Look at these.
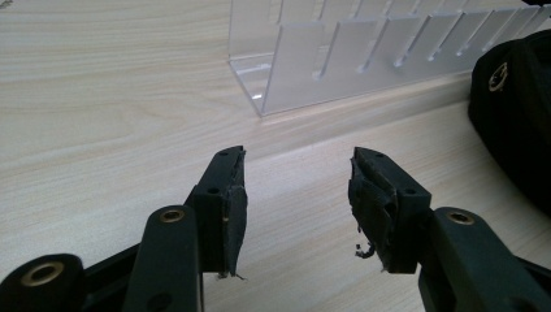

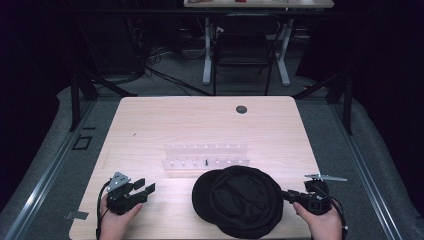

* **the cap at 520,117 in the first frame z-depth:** 20.1 centimetres
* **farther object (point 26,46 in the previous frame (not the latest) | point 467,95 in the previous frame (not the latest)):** point 467,95 in the previous frame (not the latest)
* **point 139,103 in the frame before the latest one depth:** 18.6 centimetres
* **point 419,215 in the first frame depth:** 7.4 centimetres
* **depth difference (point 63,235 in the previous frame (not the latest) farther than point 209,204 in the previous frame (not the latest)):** 5.7 centimetres
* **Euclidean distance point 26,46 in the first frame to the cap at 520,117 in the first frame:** 35.3 centimetres
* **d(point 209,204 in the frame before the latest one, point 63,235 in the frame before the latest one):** 10.3 centimetres
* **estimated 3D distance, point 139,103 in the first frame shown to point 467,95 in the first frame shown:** 28.9 centimetres
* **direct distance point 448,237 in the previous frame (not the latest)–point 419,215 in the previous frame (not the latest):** 1.3 centimetres
